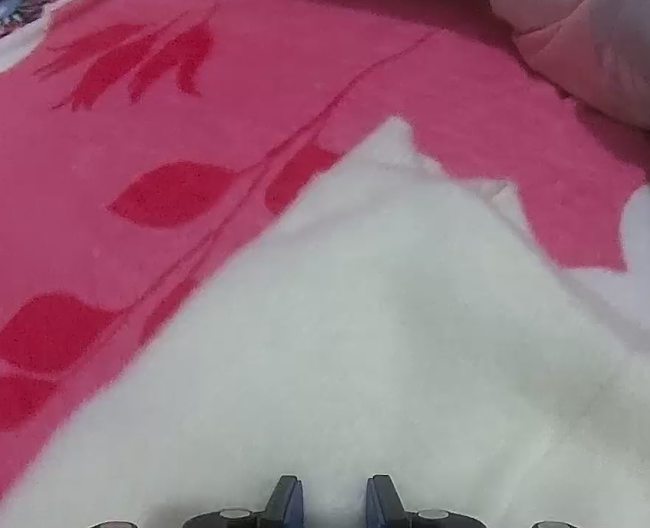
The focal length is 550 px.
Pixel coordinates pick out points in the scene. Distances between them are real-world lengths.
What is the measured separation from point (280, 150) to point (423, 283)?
122mm

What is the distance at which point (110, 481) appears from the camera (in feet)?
0.439

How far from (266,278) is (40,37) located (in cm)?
31.2

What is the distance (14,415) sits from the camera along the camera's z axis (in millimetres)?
198

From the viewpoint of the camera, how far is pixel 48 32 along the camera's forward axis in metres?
0.351

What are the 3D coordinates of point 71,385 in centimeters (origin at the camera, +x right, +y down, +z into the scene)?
(-10.5, 4.6, 20.5)

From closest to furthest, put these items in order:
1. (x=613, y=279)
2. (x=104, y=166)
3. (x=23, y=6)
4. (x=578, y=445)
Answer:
(x=578, y=445) → (x=613, y=279) → (x=104, y=166) → (x=23, y=6)

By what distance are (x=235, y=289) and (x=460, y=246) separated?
75mm

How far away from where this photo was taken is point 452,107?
27.2 centimetres

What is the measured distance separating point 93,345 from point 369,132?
0.527 ft

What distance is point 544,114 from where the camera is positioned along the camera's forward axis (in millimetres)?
267

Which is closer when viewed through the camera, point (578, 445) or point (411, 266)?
point (578, 445)

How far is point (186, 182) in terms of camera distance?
10.08 inches

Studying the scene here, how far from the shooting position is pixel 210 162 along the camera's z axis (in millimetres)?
262

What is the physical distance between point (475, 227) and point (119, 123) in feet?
0.677

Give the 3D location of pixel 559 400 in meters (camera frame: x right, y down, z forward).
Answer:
(0.067, 0.037, 0.143)

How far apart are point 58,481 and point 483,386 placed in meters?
0.126

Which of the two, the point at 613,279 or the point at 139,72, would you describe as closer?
the point at 613,279

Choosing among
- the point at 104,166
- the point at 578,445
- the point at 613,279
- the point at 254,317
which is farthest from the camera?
the point at 104,166

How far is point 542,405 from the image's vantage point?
144mm

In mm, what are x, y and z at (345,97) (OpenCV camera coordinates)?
(10, -88, 280)

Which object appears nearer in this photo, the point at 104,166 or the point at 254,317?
the point at 254,317

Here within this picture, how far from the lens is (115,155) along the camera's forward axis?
27.1cm
